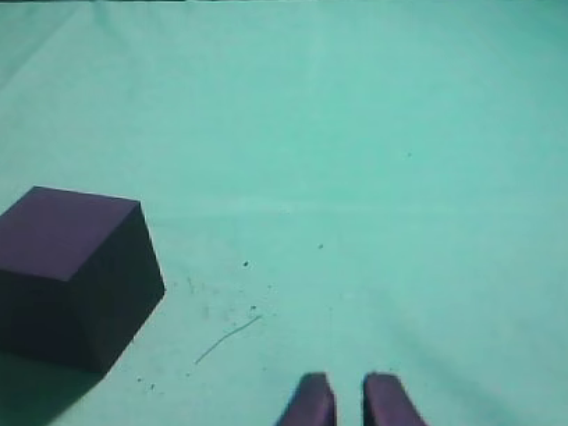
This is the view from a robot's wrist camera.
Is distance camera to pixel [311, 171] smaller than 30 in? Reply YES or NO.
YES
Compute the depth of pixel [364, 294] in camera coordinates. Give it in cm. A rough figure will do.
It's 33 cm away.
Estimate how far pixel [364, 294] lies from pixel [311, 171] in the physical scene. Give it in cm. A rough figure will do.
~11 cm
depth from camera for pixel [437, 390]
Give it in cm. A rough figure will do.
It's roughly 28 cm from the lens.
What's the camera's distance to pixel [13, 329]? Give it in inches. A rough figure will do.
Roughly 12 in.
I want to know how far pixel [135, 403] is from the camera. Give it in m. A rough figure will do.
About 0.29 m from the camera.
